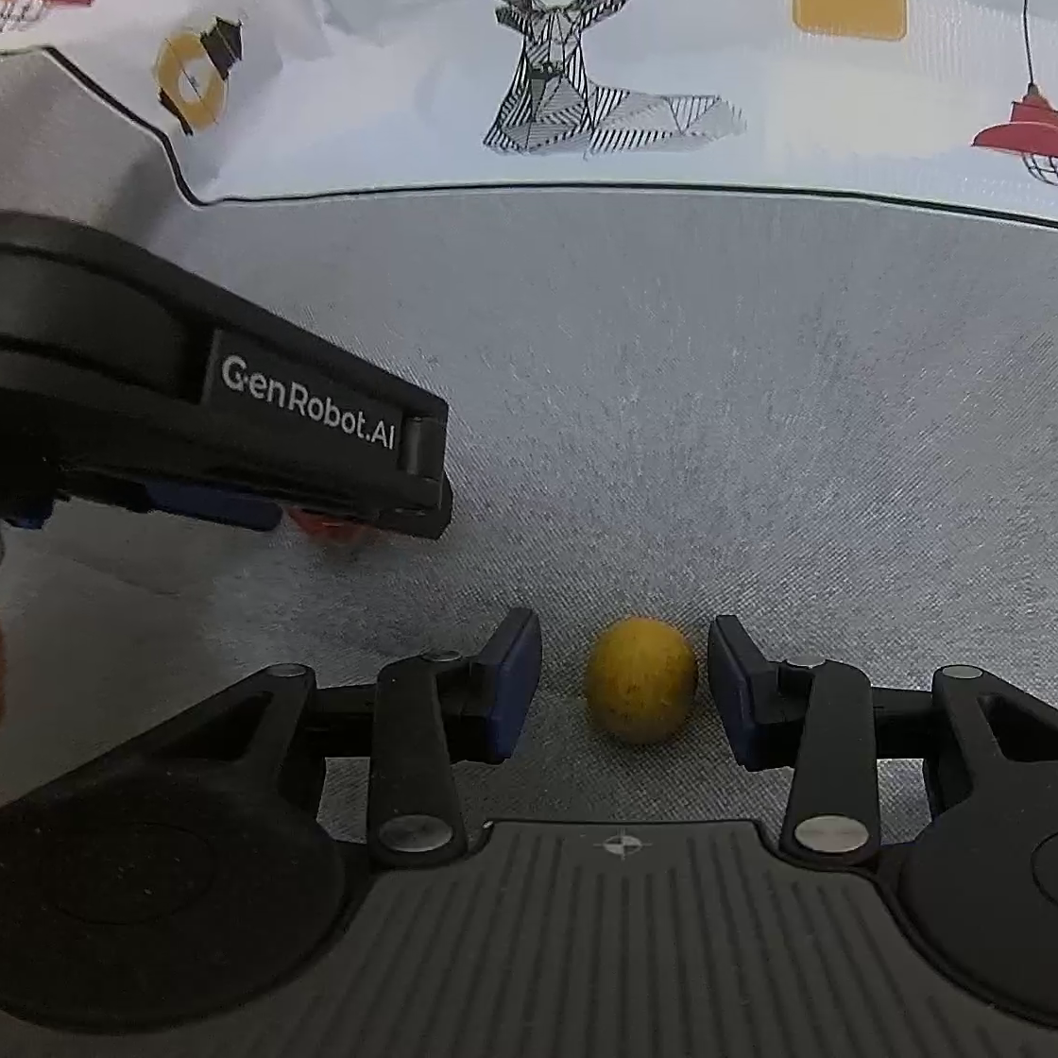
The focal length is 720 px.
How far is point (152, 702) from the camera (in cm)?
16.6
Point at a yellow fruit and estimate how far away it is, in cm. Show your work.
Position in the image: (643, 672)
Endpoints: (628, 741), (653, 619)
Size in the image = √((653 − 628)² + (741 − 619)²) = 125 px
Real size ≈ 2.8 cm
Depth = focal length × real size ÷ size in the image = 720 × 2.8 ÷ 125 = 16.1 cm
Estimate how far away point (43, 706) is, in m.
0.166
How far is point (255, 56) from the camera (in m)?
0.322
